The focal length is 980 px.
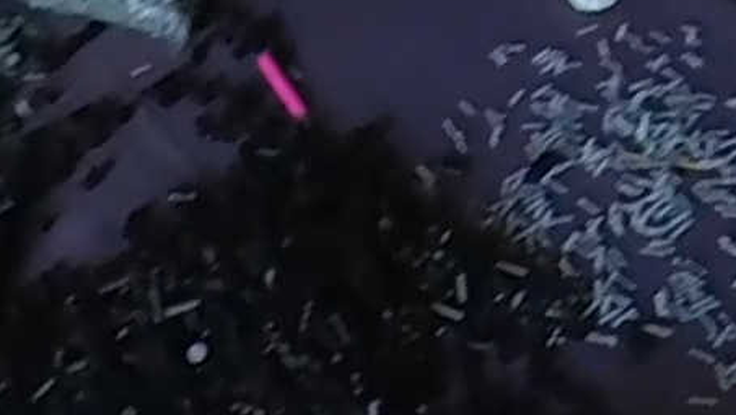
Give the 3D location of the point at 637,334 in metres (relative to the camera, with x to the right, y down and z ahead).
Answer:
(0.141, 0.067, 0.511)

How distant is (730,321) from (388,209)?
0.633 feet

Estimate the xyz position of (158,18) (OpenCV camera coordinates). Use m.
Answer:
(-0.145, -0.131, 0.691)

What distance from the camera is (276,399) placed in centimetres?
47.7

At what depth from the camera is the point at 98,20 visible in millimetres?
708

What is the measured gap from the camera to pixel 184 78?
2.219 ft

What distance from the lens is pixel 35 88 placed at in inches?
26.47

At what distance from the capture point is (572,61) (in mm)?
653

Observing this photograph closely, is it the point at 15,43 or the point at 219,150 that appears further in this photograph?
the point at 15,43

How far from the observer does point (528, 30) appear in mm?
676

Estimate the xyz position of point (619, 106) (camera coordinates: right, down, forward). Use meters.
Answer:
(0.161, -0.065, 0.625)

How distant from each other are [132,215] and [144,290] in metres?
0.09

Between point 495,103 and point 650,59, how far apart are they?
0.355 feet

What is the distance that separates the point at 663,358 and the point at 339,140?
24.2 centimetres

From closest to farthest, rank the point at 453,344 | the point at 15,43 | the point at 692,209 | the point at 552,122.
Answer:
the point at 453,344 < the point at 692,209 < the point at 552,122 < the point at 15,43

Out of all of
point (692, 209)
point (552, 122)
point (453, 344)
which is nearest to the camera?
point (453, 344)

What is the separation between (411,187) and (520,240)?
0.07m

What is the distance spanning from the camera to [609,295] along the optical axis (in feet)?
1.73

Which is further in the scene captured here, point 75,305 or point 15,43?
point 15,43

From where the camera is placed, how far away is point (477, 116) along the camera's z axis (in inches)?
24.78

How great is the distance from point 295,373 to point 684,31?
369 mm

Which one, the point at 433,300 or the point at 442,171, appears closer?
the point at 433,300

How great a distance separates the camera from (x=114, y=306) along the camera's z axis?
1.686 feet
